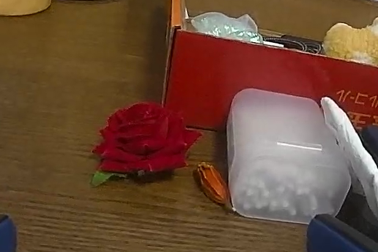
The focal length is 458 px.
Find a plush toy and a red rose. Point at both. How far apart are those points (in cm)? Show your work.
Plush toy: pixel (374, 40), depth: about 40.4 cm
Red rose: pixel (144, 136), depth: about 25.3 cm
Offset across the image: about 22.8 cm
Depth offset = 40.4 - 25.3 = 15.1 cm
Straight-line distance = sqrt(offset across the image^2 + depth offset^2) = sqrt(22.8^2 + 15.1^2) = 27.3 cm
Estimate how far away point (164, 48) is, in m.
0.441
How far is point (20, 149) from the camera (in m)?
0.275
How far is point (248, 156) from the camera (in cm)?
23.8
